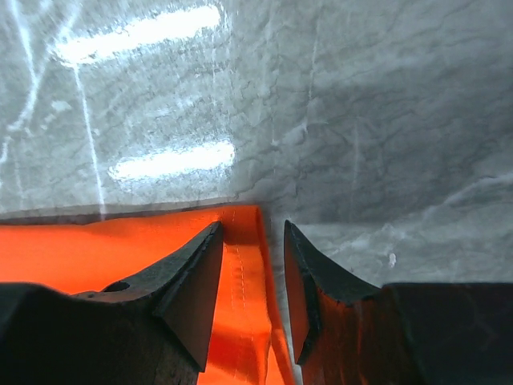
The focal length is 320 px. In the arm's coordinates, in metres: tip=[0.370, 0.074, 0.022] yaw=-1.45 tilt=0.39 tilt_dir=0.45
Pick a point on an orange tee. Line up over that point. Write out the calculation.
Orange tee: pixel (72, 258)
Spot straight below the gripper: (253, 222)
Gap right in the image ≈ -0.105 m
Gap up in the image ≈ -0.032 m
Image right, in the arm's axes = (cos(yaw), sin(yaw)) = (cos(-1.45), sin(-1.45)) = (0.121, -0.993)
Image up, in the arm's axes = (-sin(yaw), cos(yaw)) = (0.993, 0.121)
Move = gap right · image right + gap up · image up = -0.105 · (0.121, -0.993) + (-0.032) · (0.993, 0.121) = (-0.044, 0.100) m
New position = tip + move = (0.370, 0.074) + (-0.044, 0.100) = (0.326, 0.174) m
Distance to move = √((-0.044)² + 0.100²) = 0.109 m
Lined up before the move (within 0.02 m)? 0.109 ≥ 0.02, so no
